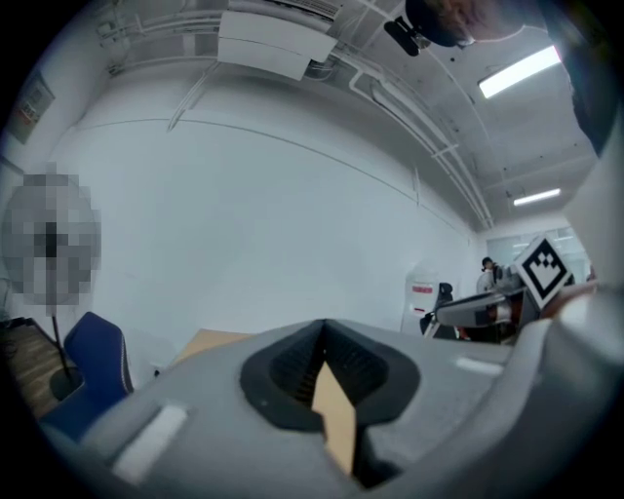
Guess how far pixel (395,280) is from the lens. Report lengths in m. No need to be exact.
Roughly 1.30 m from the viewpoint.

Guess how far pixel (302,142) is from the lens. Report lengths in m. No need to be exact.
It's roughly 1.07 m from the lens.

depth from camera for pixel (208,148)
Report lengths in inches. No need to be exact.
The depth is 30 in.

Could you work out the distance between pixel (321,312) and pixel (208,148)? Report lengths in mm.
That's roughly 1397 mm.

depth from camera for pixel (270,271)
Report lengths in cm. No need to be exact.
About 87 cm.

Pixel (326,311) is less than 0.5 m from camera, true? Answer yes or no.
No

